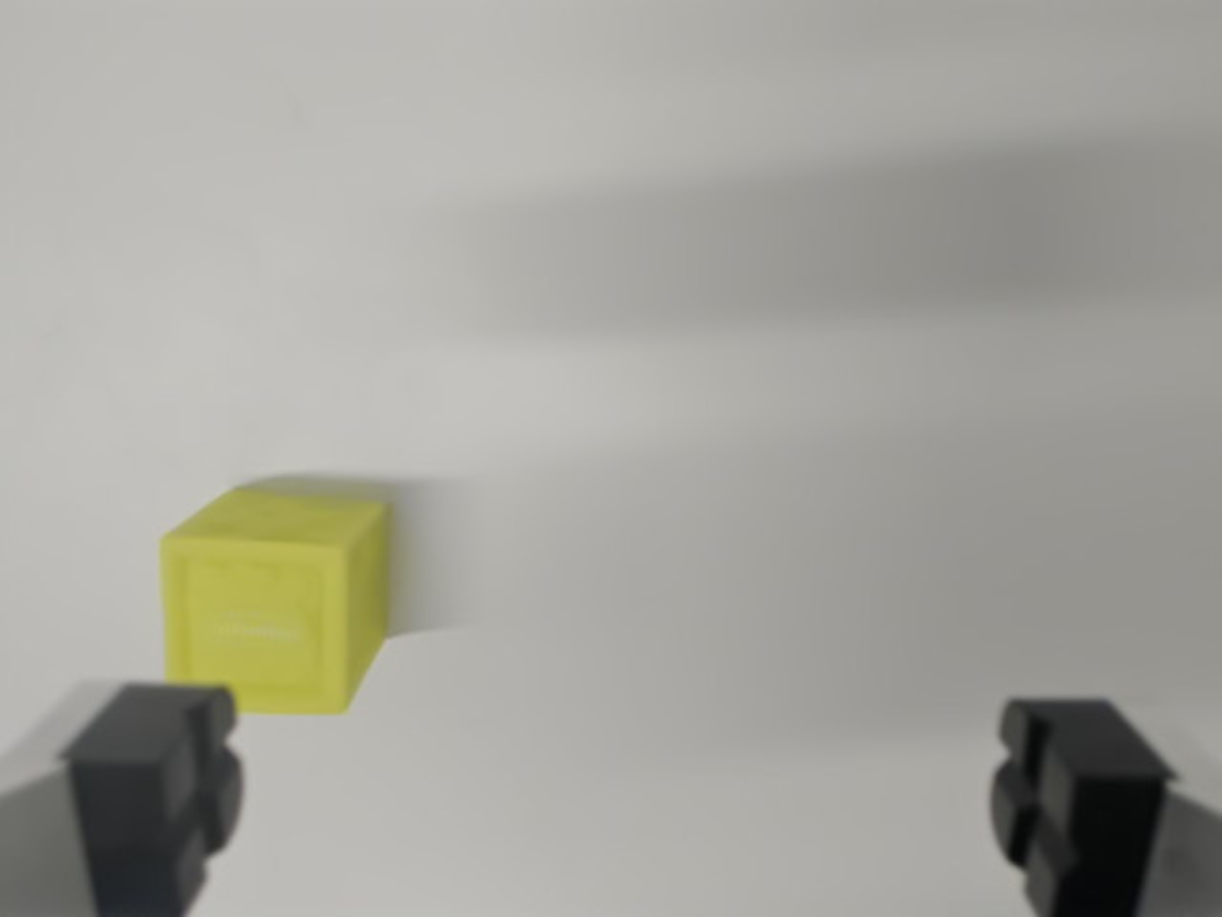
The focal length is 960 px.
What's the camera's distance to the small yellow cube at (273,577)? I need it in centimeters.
roughly 29.4 centimeters
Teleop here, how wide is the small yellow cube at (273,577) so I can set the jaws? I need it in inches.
roughly 2.7 inches
